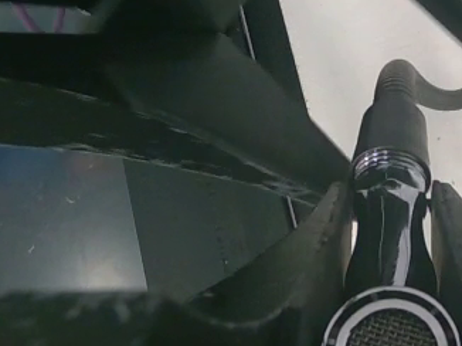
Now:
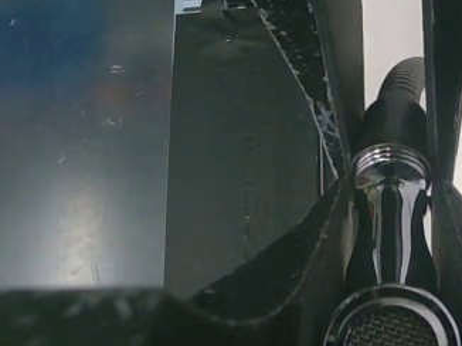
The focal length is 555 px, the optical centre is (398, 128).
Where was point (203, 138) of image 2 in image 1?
[164, 195]
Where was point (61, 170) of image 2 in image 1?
[34, 260]
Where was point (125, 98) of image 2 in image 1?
[79, 174]
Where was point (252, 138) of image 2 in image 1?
[212, 183]
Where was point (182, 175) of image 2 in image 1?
[152, 236]
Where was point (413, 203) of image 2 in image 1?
moved
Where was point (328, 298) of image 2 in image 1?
on the gripper
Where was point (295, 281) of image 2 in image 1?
on the gripper
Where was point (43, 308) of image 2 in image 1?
on the gripper
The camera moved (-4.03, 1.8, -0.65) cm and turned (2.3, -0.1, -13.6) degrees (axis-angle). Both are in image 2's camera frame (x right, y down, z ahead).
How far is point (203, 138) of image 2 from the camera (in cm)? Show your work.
Match in image 1: (164, 195)
Lens distortion: small
With the camera's turn undone = (164, 195) rotated by (-2.3, 0.1, 13.6) degrees = (152, 160)
Disparity in x = 152 - 203 = -51 px
Pixels from centre = 152 - 398 = -246 px
Depth = (focal length × move right - pixels from centre × move ahead) / disparity = (555 × (-4.03) - (-246) × (-0.65)) / (-51) = (-2236.65 - 159.9) / (-51) = -2396.55 / (-51) = 47.0 cm
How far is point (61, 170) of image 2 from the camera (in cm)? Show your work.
Match in image 1: (34, 260)
Lens distortion: too large to triangulate
Estimated depth ≈ 46.8 cm
